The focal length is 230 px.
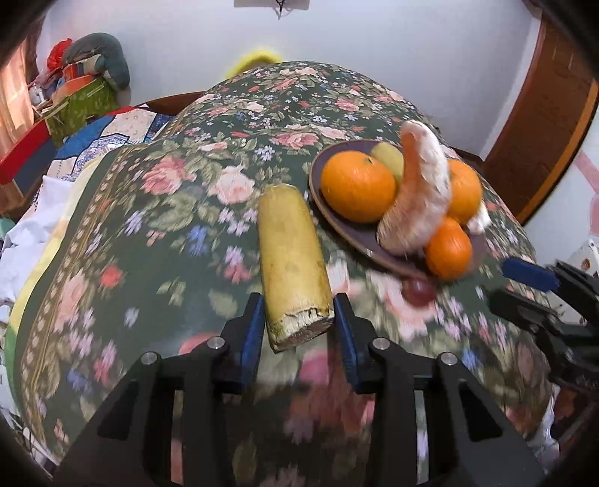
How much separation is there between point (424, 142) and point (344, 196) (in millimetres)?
71

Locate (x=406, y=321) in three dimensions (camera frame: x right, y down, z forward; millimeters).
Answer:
(70, 52, 133)

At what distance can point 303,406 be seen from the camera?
9.3cm

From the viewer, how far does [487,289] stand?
0.515 ft

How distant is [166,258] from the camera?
133 mm

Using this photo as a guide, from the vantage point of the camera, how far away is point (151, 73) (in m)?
0.914

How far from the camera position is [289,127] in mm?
327

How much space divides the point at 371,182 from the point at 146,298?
17.1cm

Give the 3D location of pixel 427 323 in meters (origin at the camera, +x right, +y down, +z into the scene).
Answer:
(0.088, 0.056, 0.133)

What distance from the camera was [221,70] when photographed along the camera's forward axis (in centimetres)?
104.3

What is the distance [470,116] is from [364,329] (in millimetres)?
2216

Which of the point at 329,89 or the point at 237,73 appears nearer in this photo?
the point at 329,89

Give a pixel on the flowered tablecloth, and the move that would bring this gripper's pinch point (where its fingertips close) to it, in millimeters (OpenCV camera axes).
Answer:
(157, 210), offset (-114, -60, 29)

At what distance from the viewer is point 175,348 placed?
0.330 feet

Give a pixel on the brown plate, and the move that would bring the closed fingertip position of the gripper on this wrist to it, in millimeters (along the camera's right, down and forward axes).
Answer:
[339, 221], offset (31, -50, 43)

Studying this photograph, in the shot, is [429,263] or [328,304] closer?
[328,304]

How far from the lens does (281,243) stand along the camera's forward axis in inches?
4.96

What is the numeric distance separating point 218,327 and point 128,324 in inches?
2.28

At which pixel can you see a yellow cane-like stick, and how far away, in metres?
(292, 259), 0.119 metres

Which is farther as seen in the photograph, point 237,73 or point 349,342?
point 237,73
